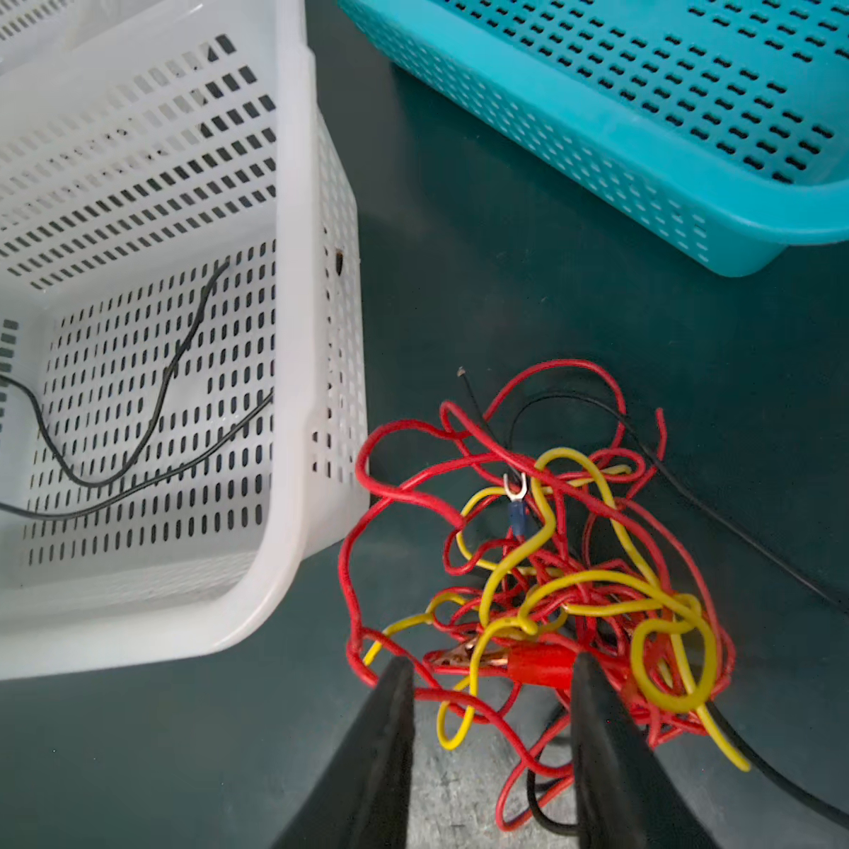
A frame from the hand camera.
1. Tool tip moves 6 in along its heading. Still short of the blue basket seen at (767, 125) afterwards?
yes
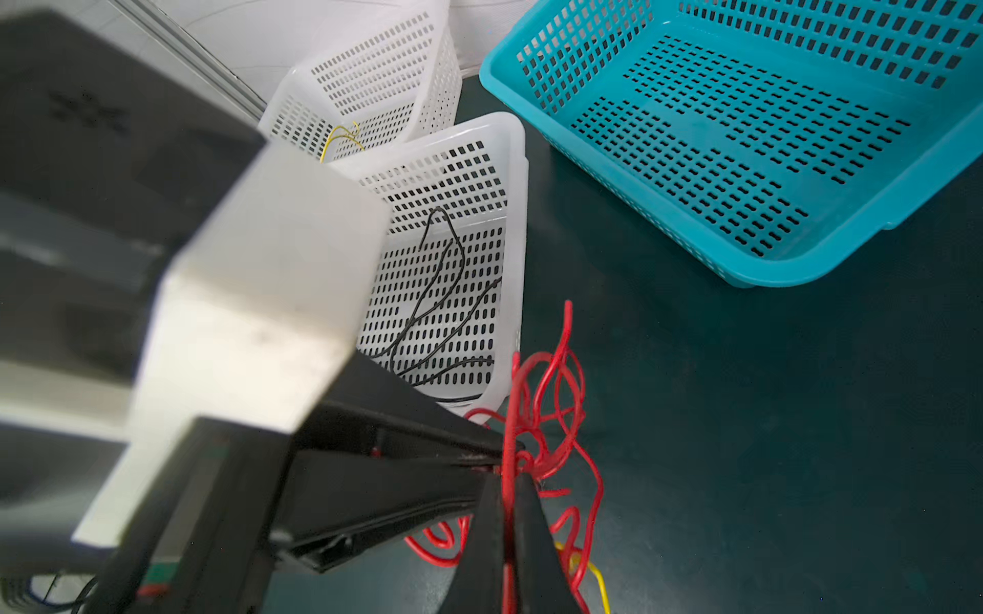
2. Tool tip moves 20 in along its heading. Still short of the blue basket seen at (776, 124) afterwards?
no
